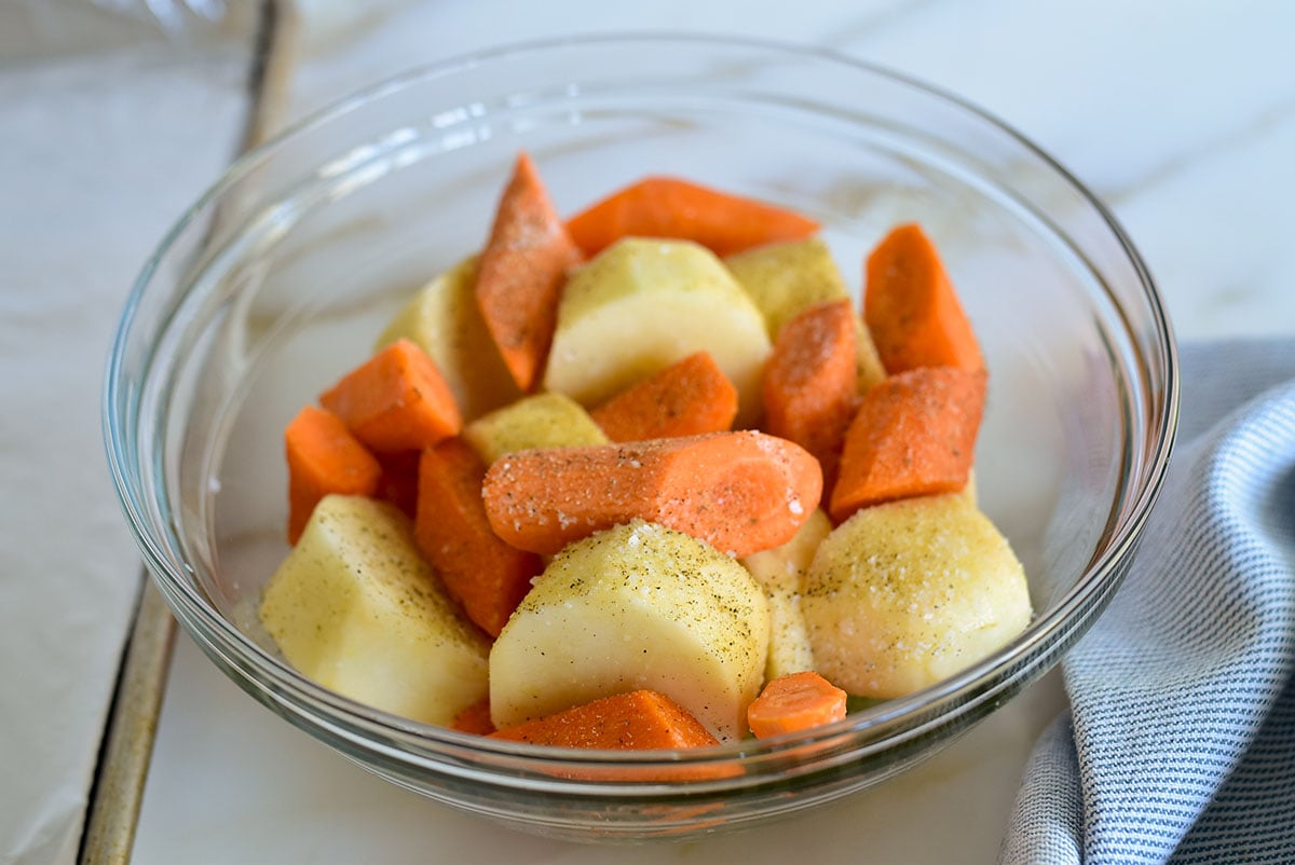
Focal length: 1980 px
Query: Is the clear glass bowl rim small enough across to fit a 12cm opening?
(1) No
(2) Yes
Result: (1)
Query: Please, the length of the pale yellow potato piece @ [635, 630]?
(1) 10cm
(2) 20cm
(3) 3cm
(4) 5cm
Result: (4)
